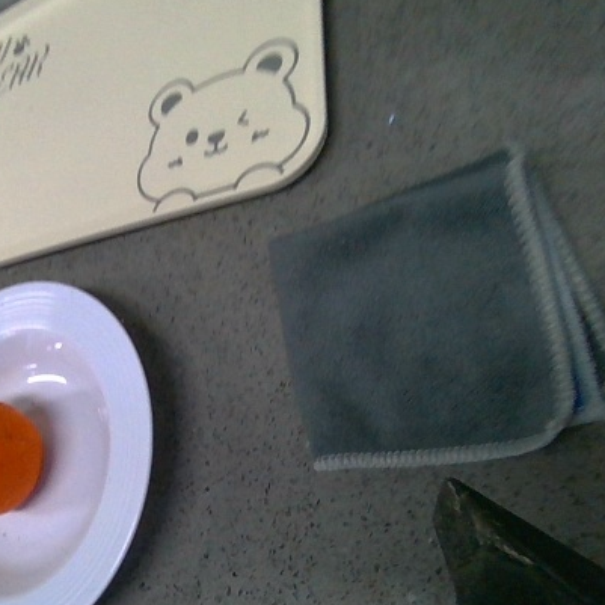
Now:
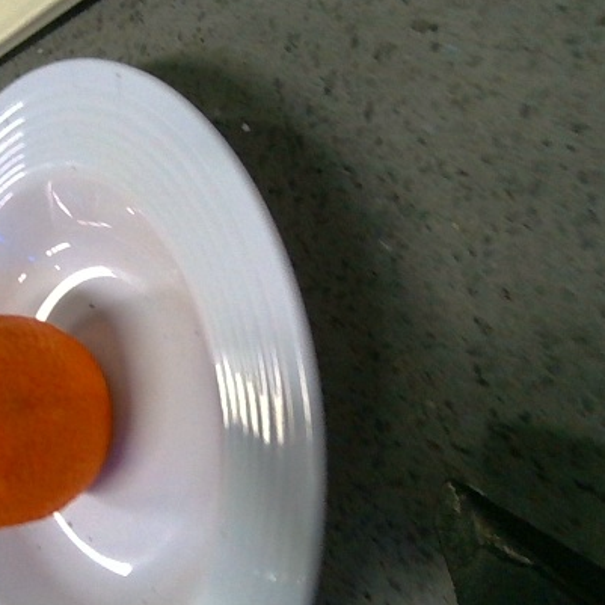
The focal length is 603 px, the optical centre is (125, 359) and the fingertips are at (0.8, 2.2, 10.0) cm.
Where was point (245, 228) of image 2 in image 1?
[127, 357]
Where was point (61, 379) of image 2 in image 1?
[24, 429]
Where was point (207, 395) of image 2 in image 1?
[101, 440]
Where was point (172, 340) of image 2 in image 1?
[82, 416]
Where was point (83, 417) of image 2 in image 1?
[34, 449]
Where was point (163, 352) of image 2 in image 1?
[76, 425]
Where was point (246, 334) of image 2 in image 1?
[126, 408]
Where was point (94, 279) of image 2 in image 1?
[36, 389]
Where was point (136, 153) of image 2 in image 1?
[78, 324]
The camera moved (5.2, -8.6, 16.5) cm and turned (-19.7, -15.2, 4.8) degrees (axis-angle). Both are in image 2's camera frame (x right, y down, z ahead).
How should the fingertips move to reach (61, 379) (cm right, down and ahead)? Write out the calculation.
In image 1: (24, 429)
Lens distortion: small
With the camera's turn undone = (24, 429) rotated by (19.7, 15.2, -4.8) degrees = (184, 220)
Disparity in y = 220 - 379 = -159 px
Pixels from centre = 220 - 359 = -139 px
Depth = (focal length · move down - pixels from centre · move ahead) / disparity = (603 · (-8.6) - (-139) · 16.5) / (-159) = (-5185.8 - (-2293.5)) / (-159) = -2892.3 / (-159) = 18.2 cm
Right of the camera = (x - centre x) · depth / focal length = (61 - 125) · 18.2 / 603 = -1.9 cm
Down from the camera = (y - centre y) · depth / focal length = (379 - 359) · 18.2 / 603 = 0.6 cm
Offset = (right, down, depth) - fingertips = (-1.9, 0.6, 18.2) - (0.8, 2.2, 10.0) = (-2.7, -1.6, 8.2) cm
Between the fingers? no
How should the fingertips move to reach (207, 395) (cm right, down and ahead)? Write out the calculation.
In image 1: (101, 440)
Lens distortion: small
With the camera's turn undone = (101, 440) rotated by (19.7, 15.2, -4.8) degrees = (264, 223)
Disparity in y = 223 - 395 = -172 px
Pixels from centre = 223 - 359 = -136 px
Depth = (focal length · move down - pixels from centre · move ahead) / disparity = (603 · (-8.6) - (-136) · 16.5) / (-172) = (-5185.8 - (-2244)) / (-172) = -2941.8 / (-172) = 17.1 cm
Right of the camera = (x - centre x) · depth / focal length = (207 - 125) · 17.1 / 603 = 2.3 cm
Down from the camera = (y - centre y) · depth / focal length = (395 - 359) · 17.1 / 603 = 1.0 cm
Offset = (right, down, depth) - fingertips = (2.3, 1.0, 17.1) - (0.8, 2.2, 10.0) = (1.5, -1.2, 7.1) cm
Between the fingers? no
